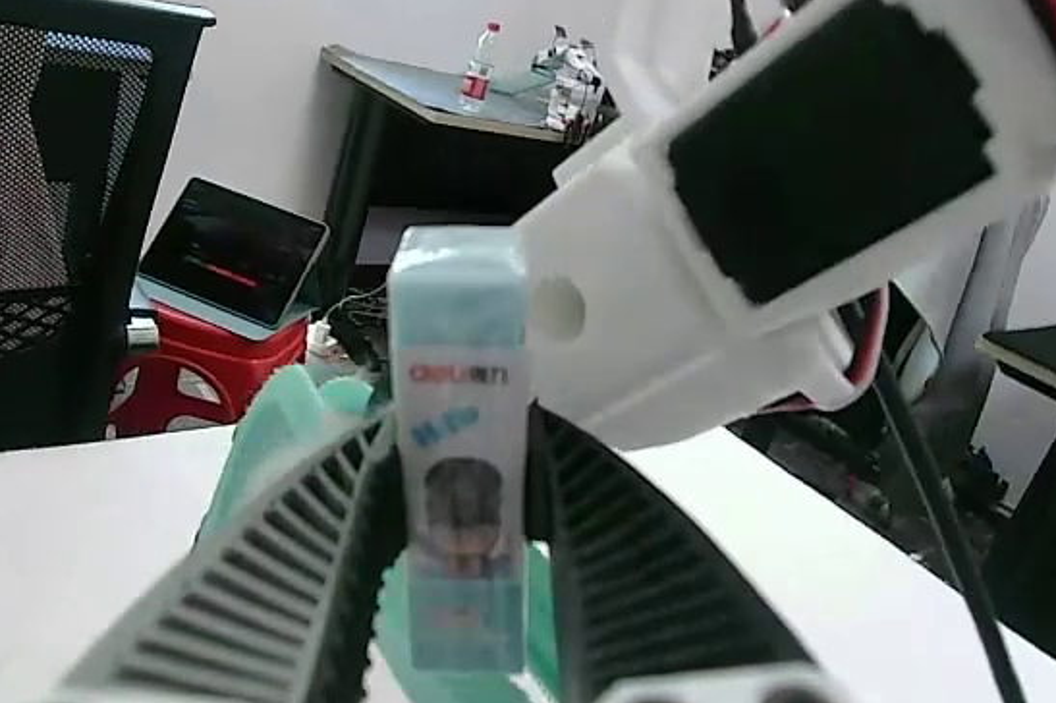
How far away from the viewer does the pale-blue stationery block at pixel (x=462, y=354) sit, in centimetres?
It's 11.3 centimetres away.
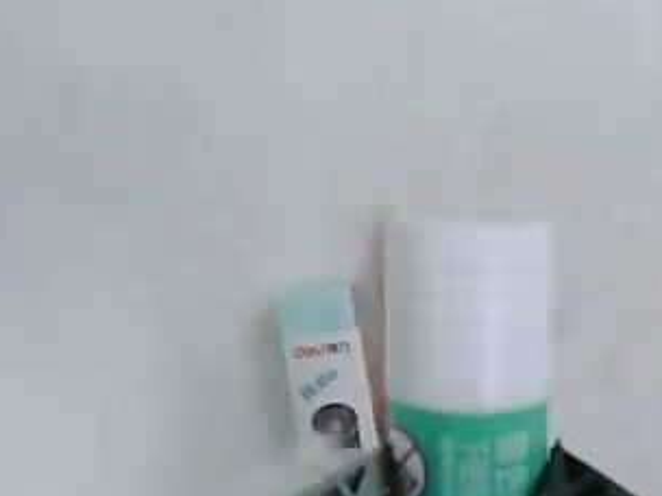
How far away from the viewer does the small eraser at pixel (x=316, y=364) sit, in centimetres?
It's 21.0 centimetres away.
